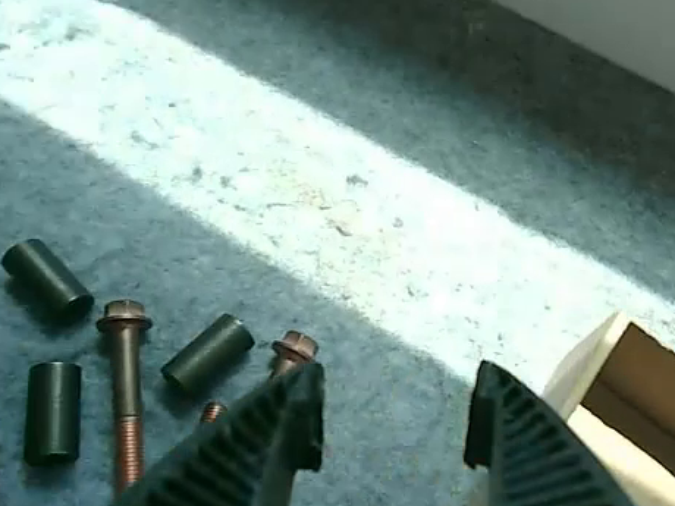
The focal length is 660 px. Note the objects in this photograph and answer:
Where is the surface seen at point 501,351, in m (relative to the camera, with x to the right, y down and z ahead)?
(0.074, 0.044, 0.294)

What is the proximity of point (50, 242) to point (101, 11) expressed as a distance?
14.0 centimetres

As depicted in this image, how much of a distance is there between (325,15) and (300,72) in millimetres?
48

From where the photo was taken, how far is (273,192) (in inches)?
12.47

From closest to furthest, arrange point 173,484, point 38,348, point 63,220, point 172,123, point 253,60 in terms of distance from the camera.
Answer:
point 173,484, point 38,348, point 63,220, point 172,123, point 253,60

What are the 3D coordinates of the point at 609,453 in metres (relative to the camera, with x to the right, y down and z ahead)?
(0.116, 0.086, 0.277)

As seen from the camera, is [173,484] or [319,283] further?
[319,283]

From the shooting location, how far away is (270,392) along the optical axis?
0.114m

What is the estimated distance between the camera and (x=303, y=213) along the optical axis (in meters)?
0.314

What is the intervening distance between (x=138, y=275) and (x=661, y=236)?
0.858 ft

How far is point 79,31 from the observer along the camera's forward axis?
1.133 ft

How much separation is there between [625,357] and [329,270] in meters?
0.132

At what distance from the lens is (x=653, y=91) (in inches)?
15.63

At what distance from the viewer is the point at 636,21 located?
14.98 inches

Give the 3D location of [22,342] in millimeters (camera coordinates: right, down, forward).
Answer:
(-121, 35, 264)

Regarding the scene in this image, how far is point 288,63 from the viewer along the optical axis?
1.177 ft

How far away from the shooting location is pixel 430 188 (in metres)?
0.333

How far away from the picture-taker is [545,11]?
40.3 centimetres

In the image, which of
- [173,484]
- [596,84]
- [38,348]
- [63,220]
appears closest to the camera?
[173,484]

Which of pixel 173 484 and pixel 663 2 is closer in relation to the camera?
pixel 173 484

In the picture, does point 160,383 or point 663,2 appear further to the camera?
point 663,2

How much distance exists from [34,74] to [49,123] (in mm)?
32

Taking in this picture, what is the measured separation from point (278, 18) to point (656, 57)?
0.225m
